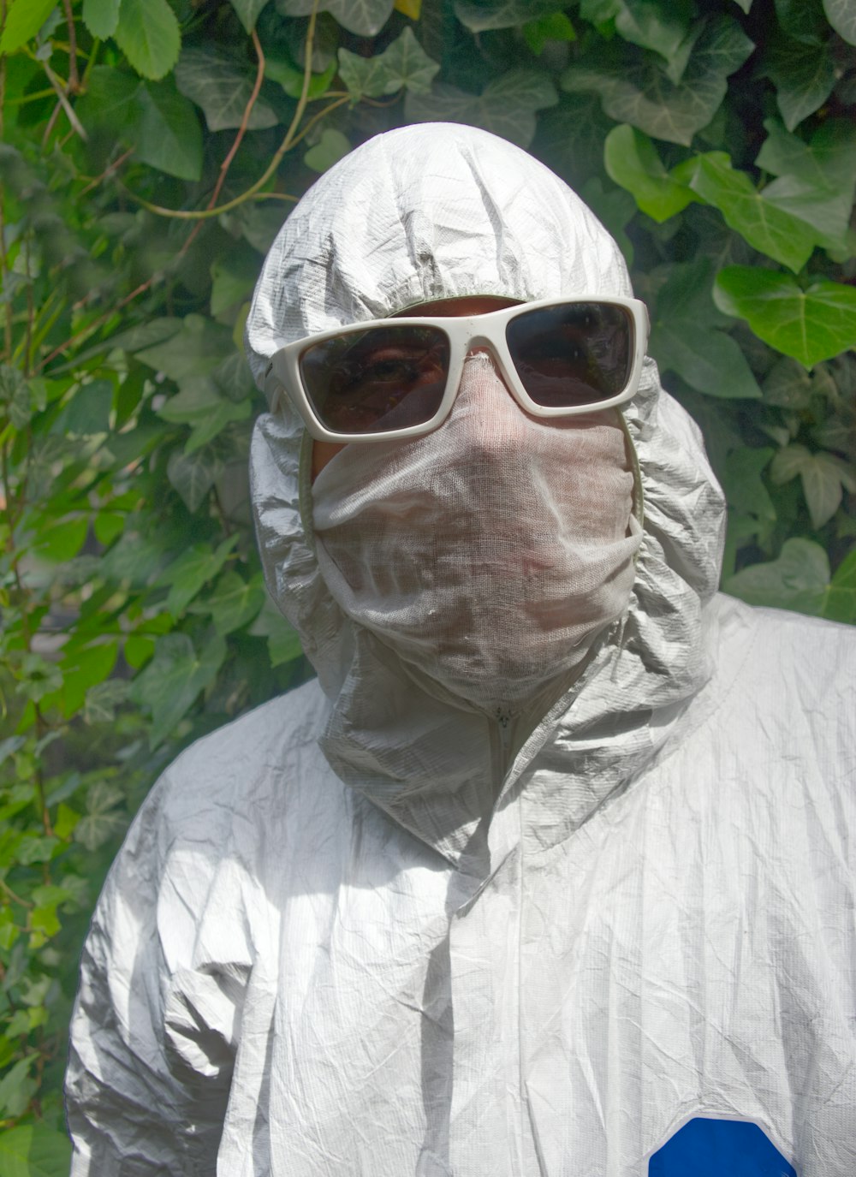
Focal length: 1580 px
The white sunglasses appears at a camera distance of 23.0 inches.
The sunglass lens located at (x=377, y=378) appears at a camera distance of 23.3 inches.
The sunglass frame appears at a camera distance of 22.7 inches.
